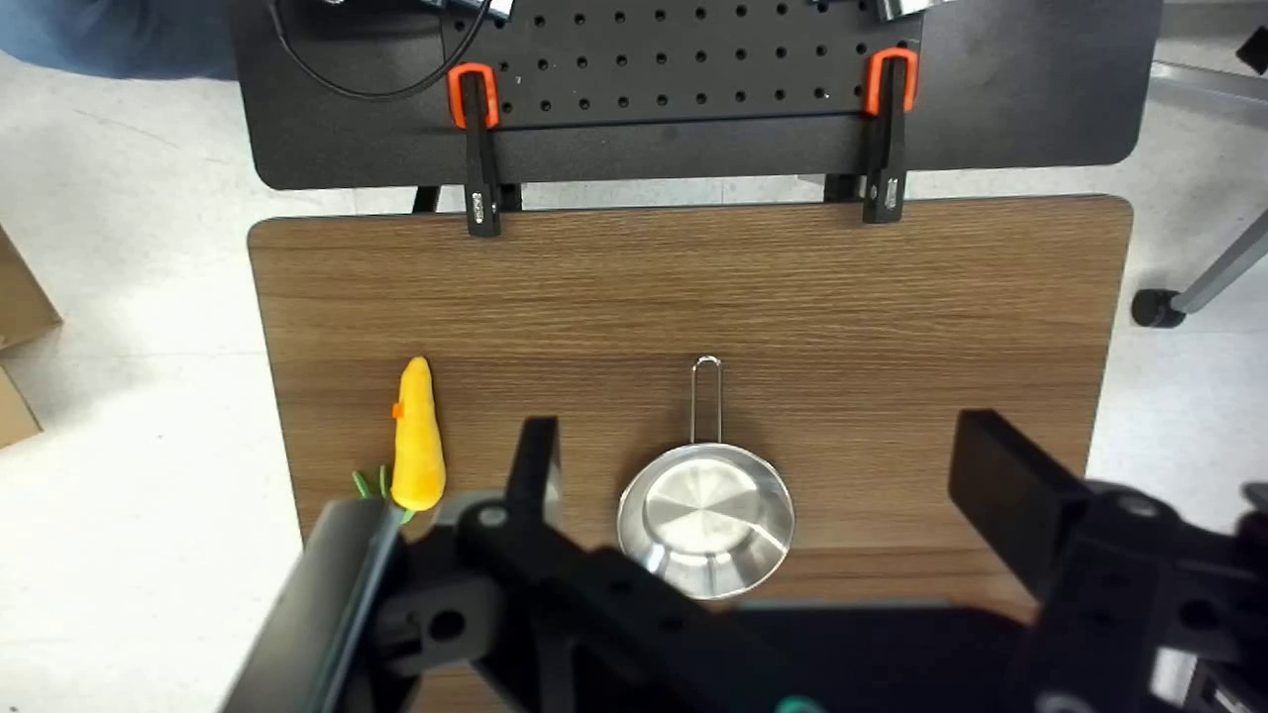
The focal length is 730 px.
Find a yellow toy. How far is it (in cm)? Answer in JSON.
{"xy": [420, 458], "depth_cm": 51.6}
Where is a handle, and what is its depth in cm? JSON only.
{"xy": [706, 359], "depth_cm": 53.8}
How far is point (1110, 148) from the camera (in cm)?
47.9
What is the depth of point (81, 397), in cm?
133.6
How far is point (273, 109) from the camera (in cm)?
47.0
